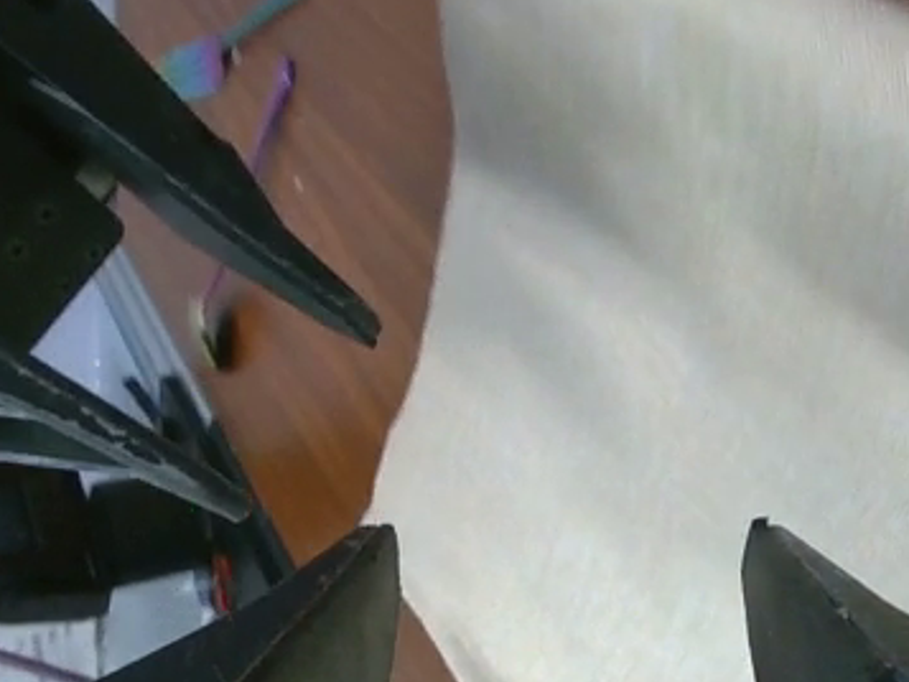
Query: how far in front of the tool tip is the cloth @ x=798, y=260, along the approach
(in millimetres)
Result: 77
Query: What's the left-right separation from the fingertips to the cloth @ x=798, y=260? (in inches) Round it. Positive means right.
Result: +2
